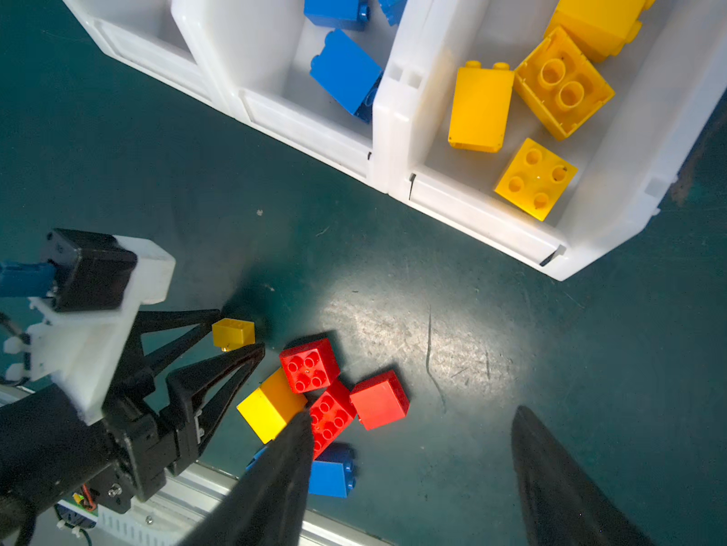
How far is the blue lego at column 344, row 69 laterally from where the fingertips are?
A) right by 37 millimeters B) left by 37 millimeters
B)

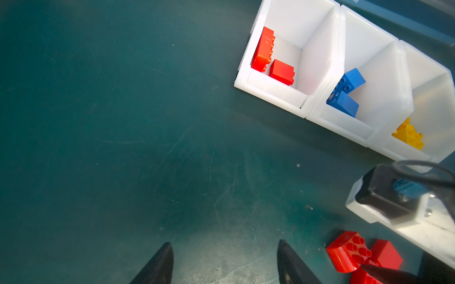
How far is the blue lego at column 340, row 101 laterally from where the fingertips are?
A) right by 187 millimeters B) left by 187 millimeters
A)

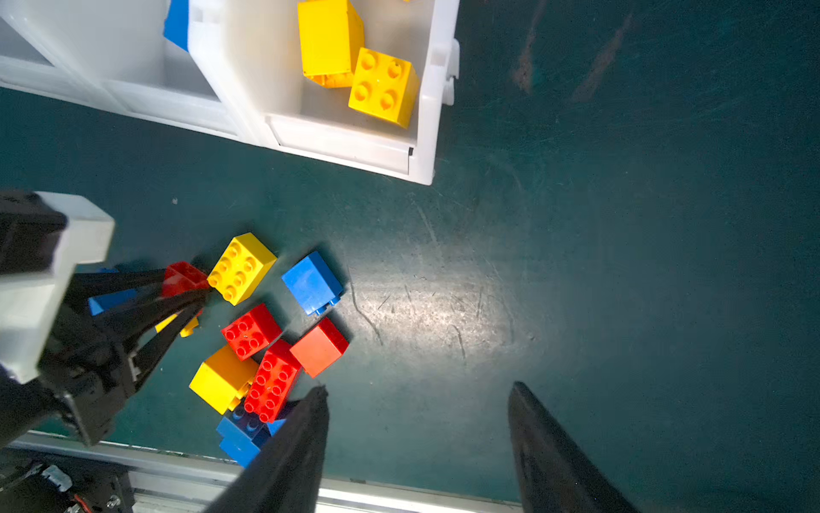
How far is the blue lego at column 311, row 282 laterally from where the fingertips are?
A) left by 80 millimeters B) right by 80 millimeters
A)

